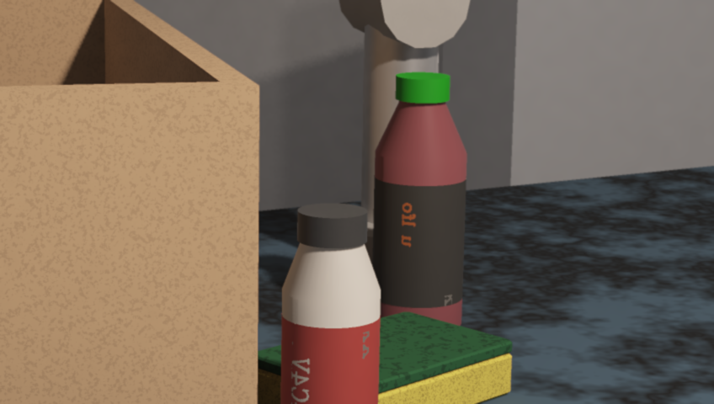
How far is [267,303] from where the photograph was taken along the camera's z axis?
1012mm

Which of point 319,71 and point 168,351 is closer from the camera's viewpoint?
point 168,351

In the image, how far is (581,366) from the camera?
2.962 ft

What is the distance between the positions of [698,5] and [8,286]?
1836mm

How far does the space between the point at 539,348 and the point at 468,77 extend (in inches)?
57.22

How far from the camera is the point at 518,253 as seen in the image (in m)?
1.14

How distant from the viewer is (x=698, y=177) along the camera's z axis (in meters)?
1.41

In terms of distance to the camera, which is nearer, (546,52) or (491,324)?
(491,324)

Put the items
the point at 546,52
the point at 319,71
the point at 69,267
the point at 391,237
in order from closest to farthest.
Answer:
1. the point at 69,267
2. the point at 391,237
3. the point at 546,52
4. the point at 319,71

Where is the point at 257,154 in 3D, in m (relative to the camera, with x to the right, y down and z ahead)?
(-0.041, -0.020, 0.709)

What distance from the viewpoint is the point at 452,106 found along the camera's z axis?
2.41 metres

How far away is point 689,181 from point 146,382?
30.34 inches

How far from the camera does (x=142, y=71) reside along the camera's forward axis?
3.022 feet

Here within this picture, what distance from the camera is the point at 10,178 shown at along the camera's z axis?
0.68 meters

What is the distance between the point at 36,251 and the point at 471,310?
1.219ft

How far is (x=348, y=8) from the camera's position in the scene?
106.1 centimetres

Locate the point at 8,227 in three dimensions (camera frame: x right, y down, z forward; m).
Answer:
(-0.139, 0.010, 0.688)

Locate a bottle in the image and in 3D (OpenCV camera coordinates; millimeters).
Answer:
(420, 203), at (35, 1, 940)
